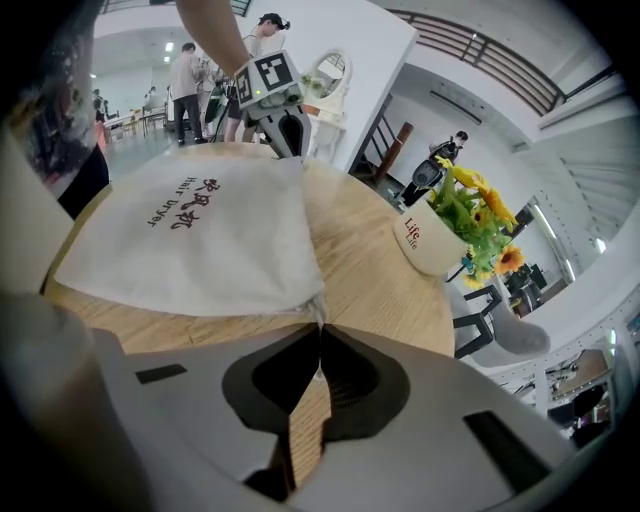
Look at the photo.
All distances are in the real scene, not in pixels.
The direct distance between the point at (410,231) and the point at (205,272) works out to 26 centimeters.
The depth of the point at (205,272) is 10 centimeters.
The point at (425,223) sits 20 centimeters from the camera.
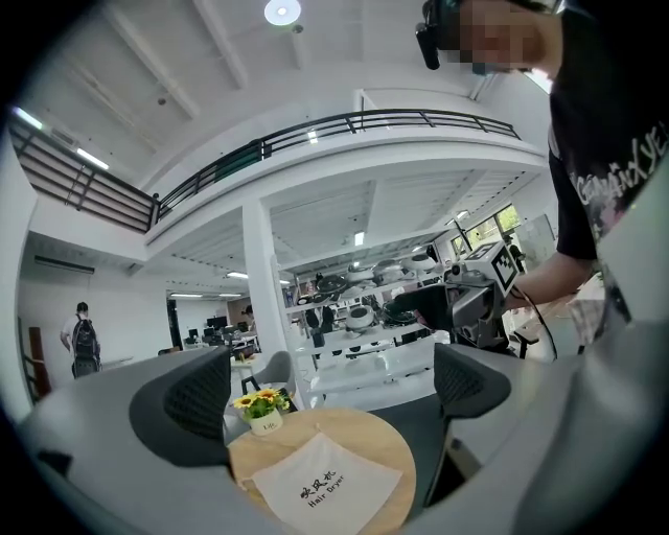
The direct distance between the point at (250,354) and the point at (392,217) works out to 386 centimeters.
The depth of the point at (250,354) is 224 centimeters.
The point at (400,369) sits 129 centimeters from the camera.
